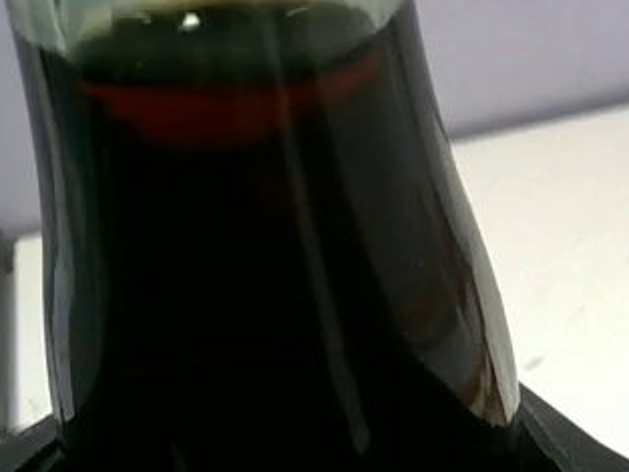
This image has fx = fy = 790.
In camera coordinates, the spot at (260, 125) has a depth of 73mm.
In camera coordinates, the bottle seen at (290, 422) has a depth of 83mm.
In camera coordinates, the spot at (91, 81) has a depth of 73mm.
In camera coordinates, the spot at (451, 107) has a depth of 628mm.
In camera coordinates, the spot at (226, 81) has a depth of 71mm.
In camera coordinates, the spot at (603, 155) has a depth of 615mm.
